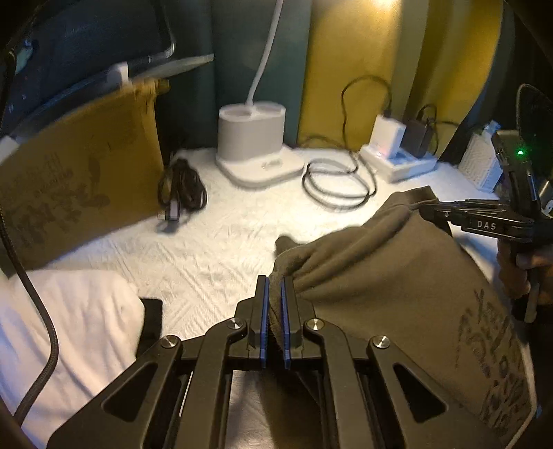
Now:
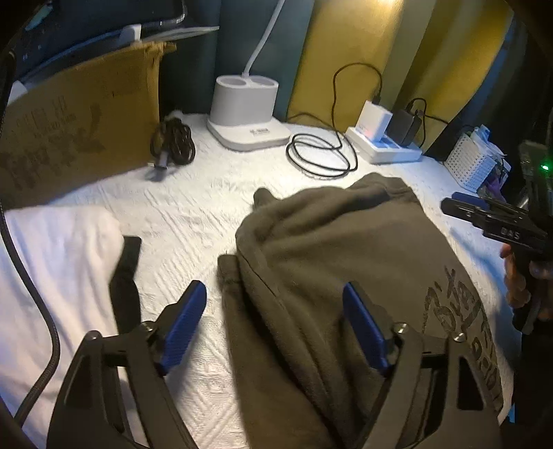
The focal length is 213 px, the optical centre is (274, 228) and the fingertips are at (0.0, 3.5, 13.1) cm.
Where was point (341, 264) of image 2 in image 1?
[372, 309]
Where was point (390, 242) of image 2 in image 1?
[420, 275]
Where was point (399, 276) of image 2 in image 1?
[430, 311]
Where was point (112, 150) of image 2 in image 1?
[118, 202]
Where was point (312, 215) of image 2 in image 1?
[338, 261]
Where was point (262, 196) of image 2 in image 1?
[284, 245]
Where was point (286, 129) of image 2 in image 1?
[298, 158]
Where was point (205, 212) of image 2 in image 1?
[225, 266]
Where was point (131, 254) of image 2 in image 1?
[153, 319]
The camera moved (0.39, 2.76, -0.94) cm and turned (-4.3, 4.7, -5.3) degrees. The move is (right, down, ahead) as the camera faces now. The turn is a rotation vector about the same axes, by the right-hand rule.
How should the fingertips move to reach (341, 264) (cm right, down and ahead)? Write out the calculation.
Match in image 1: (372, 309)
Lens distortion: too large to triangulate
Depth by eye ≈ 14.9 cm
Right of the camera ≈ 4.9 cm
Down from the camera ≈ 2.6 cm
Offset = (right, down, depth) - fingertips = (4.9, 2.6, 14.9) - (0.0, 3.5, 13.1) = (4.9, -0.9, 1.8) cm
Between the fingers? no
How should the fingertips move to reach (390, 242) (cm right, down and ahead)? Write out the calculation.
Match in image 1: (420, 275)
Lens distortion: too large to triangulate
Depth by eye ≈ 16.5 cm
Right of the camera ≈ 10.1 cm
Down from the camera ≈ 1.2 cm
Offset = (right, down, depth) - fingertips = (10.1, 1.2, 16.5) - (0.0, 3.5, 13.1) = (10.1, -2.3, 3.4) cm
Between the fingers? no
